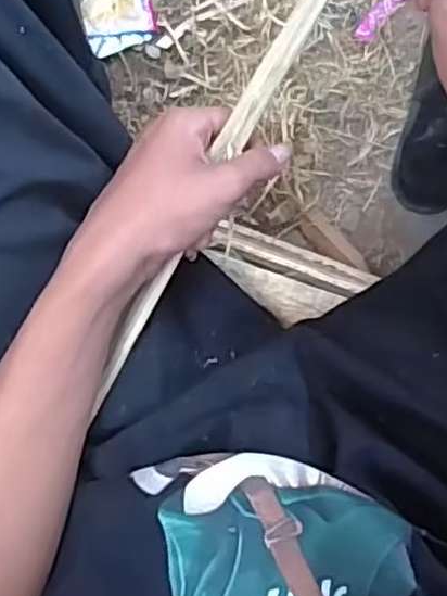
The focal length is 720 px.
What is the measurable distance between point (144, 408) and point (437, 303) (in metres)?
0.186

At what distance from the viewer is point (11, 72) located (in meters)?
0.357

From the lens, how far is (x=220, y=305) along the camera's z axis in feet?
1.573

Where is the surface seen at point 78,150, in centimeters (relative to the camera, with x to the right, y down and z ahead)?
(-8.0, -8.3, 39.6)

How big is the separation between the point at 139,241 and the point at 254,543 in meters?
0.152

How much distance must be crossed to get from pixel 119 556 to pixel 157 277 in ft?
0.462

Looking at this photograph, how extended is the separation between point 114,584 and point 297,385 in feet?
0.496

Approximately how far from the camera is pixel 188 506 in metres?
0.355

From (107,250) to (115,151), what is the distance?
0.082 metres

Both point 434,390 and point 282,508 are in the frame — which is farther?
point 434,390

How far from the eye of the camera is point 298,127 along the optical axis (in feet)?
2.697

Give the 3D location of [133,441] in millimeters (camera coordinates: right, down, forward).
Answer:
(-47, 74, 402)

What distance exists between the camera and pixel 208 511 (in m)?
0.355

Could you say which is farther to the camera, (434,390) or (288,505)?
(434,390)

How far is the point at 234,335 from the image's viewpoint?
0.482 meters

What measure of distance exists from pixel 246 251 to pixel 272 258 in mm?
22

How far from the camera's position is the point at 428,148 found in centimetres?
73.5

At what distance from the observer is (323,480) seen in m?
0.358

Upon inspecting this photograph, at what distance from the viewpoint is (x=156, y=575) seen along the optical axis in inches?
13.45

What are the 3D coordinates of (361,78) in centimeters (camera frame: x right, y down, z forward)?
(16.5, -26.2, 81.7)
